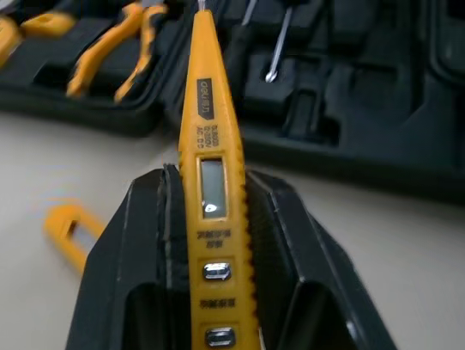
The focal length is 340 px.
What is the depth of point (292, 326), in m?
0.06
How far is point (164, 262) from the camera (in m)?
0.06
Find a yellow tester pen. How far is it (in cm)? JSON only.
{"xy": [226, 328], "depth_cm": 7.1}
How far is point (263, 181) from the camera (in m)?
0.08
